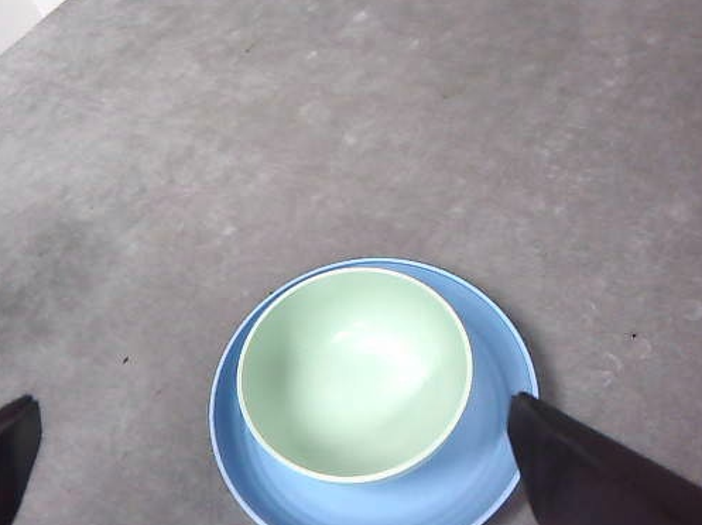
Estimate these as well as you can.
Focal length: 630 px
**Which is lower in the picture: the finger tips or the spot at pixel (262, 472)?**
the spot at pixel (262, 472)

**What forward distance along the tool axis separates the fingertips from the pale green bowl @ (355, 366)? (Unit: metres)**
0.267 metres

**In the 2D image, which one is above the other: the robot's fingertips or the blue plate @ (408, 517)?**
the robot's fingertips

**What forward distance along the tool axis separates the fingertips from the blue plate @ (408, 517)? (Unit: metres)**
0.181 metres

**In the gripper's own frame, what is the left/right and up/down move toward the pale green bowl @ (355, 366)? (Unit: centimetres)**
right: 5.4 centimetres / down: 14.7 centimetres

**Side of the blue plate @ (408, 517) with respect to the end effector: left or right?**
right

